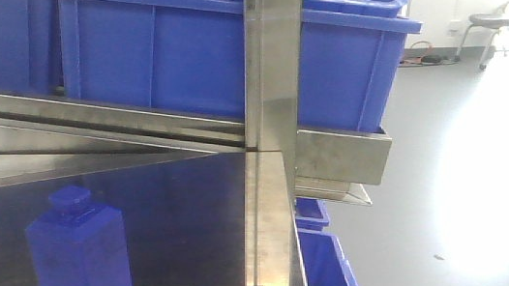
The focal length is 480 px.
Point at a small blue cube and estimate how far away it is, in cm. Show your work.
Location: (77, 240)
Opposite edges: (35, 268), (126, 247)
Size in pixels = sqrt((126 - 35)^2 + (268 - 247)^2) = 93 px
Actual size ≈ 6.0 cm
Depth = focal length * actual size / size in pixels = 480 * 6.0 / 93 = 31.0 cm
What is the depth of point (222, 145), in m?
0.627
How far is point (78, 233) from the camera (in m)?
0.297
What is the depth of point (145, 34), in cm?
62.2
